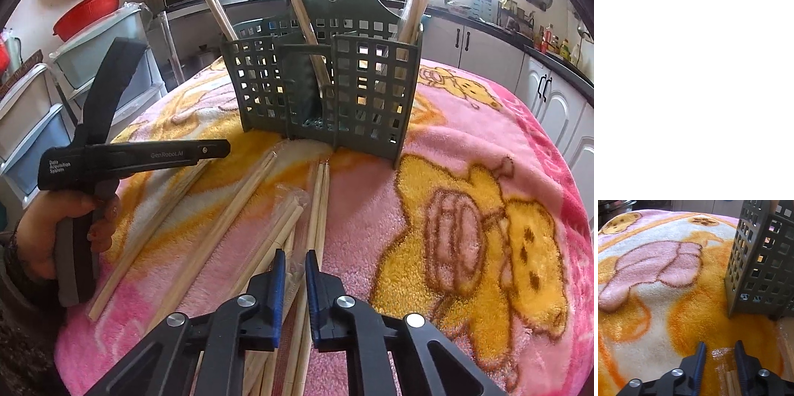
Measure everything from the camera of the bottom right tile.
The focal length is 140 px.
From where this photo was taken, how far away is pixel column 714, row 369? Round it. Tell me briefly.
Somewhere near 10 cm.
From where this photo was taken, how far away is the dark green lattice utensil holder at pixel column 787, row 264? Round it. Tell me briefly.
Somewhere near 10 cm.
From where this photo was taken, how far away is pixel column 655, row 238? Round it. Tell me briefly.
Somewhere near 26 cm.
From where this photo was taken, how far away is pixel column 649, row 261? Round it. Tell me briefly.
Somewhere near 20 cm.
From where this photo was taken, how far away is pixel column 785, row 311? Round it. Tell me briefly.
Somewhere near 14 cm.
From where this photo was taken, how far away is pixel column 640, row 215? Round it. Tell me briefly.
Somewhere near 38 cm.
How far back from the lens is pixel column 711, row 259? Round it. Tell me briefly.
Maybe 22 cm.
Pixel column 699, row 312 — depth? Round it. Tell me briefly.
Looks like 14 cm.
